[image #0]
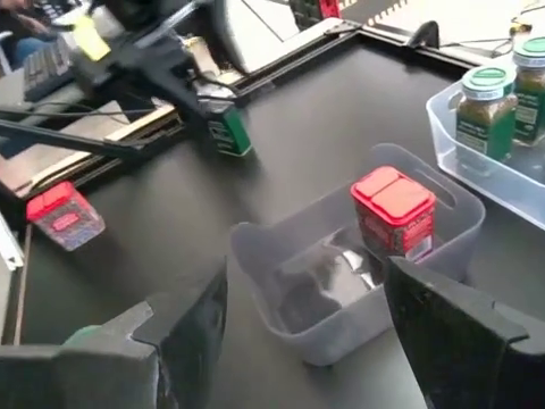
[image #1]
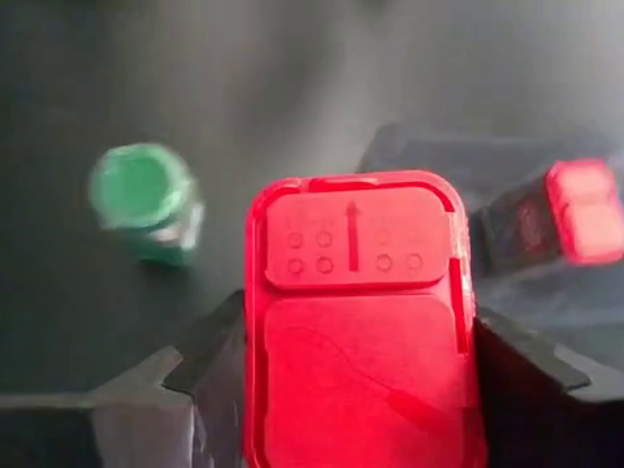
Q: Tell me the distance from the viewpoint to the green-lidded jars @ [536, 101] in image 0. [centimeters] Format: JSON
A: {"value_cm": 38.1}
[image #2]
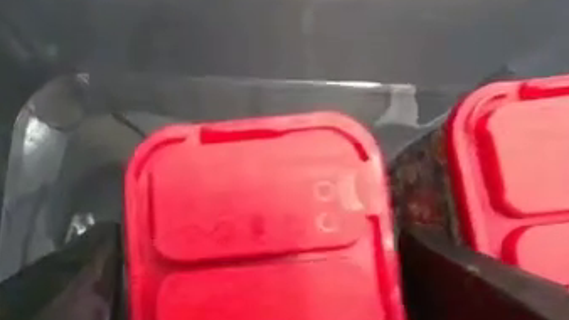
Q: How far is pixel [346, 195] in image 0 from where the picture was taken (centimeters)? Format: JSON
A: {"value_cm": 40.5}
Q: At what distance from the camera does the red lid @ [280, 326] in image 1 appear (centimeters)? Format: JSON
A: {"value_cm": 8.6}
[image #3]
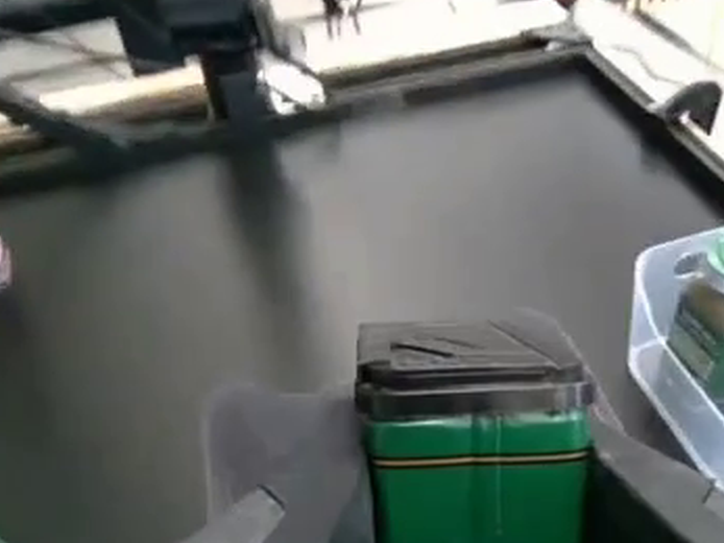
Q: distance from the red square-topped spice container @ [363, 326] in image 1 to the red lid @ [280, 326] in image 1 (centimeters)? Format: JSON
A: {"value_cm": 1.7}
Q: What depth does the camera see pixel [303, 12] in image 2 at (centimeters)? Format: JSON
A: {"value_cm": 15.8}
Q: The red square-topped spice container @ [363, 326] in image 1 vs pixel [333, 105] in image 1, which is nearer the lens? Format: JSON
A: {"value": "red square-topped spice container @ [363, 326] in image 1"}
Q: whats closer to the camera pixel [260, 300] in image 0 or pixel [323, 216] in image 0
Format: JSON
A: {"value": "pixel [260, 300] in image 0"}
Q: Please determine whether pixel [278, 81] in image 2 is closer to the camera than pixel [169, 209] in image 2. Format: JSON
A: {"value": false}
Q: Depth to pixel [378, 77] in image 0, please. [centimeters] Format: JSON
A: {"value_cm": 65.3}
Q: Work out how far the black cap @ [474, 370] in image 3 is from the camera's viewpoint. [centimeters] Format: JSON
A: {"value_cm": 8.6}
